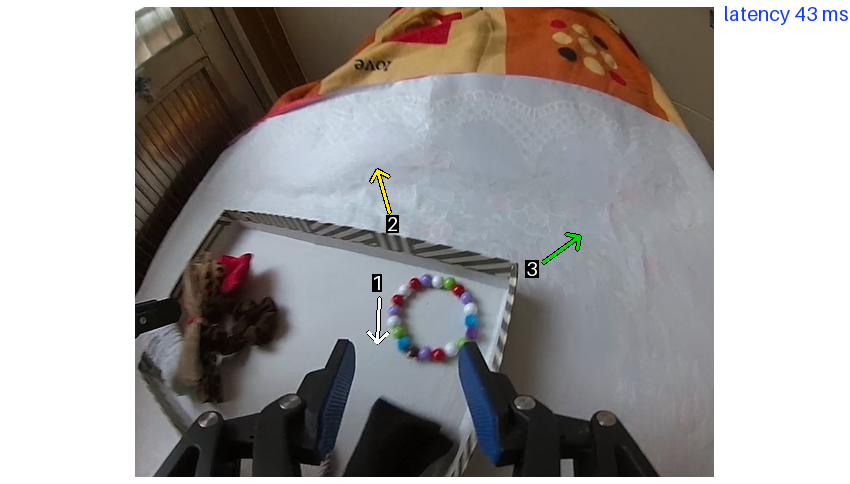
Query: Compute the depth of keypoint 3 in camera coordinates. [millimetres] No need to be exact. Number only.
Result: 227
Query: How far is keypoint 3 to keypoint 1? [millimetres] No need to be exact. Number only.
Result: 193
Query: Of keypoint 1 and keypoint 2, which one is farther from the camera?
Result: keypoint 2
